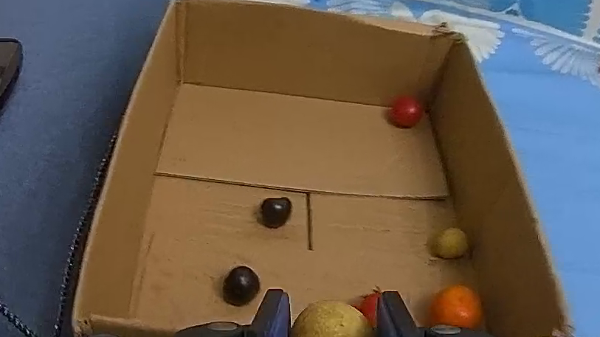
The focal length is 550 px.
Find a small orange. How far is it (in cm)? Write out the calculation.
Position in the image: (454, 306)
Endpoints: (429, 304), (482, 308)
Size in pixels = √((482 − 429)² + (308 − 304)²) = 53 px
True size ≈ 3.9 cm
Distance from the camera = focal length × true size ÷ size in pixels = 550 × 3.9 ÷ 53 = 40.5 cm
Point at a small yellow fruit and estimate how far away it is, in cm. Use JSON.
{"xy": [449, 243], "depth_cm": 44.4}
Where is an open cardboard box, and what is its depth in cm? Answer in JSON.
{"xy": [491, 150], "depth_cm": 43.9}
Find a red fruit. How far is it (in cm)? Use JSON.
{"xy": [406, 110], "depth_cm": 55.5}
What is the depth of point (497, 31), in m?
0.788
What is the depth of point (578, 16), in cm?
80.8
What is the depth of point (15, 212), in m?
0.296
